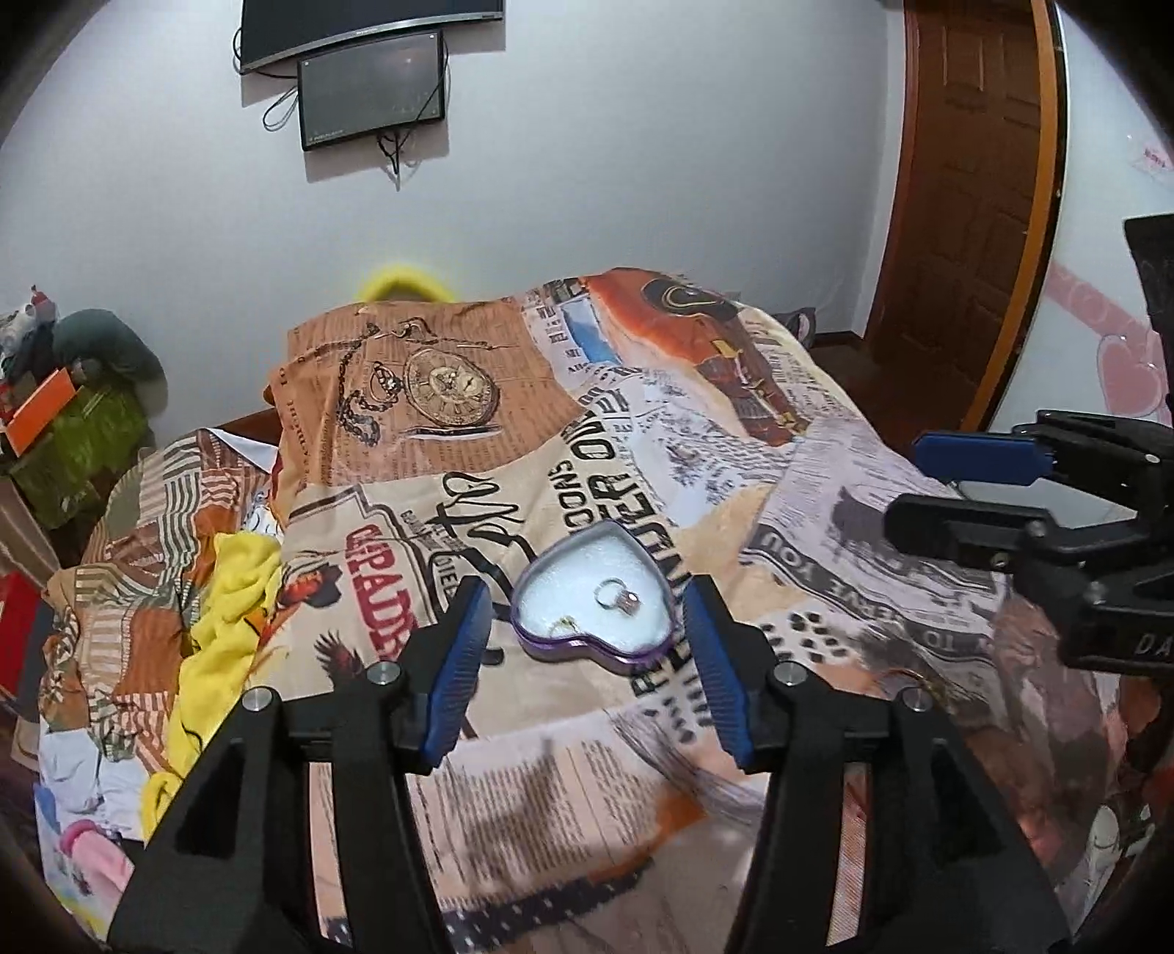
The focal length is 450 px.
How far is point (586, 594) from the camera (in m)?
0.28
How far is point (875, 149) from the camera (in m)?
1.32
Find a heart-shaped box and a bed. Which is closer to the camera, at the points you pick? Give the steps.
Heart-shaped box: pixel (594, 613), depth ≈ 26.6 cm
Bed: pixel (843, 470), depth ≈ 37.4 cm
Comparison: 26.6 < 37.4
Closer to the camera: heart-shaped box
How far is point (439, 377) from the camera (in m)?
0.55
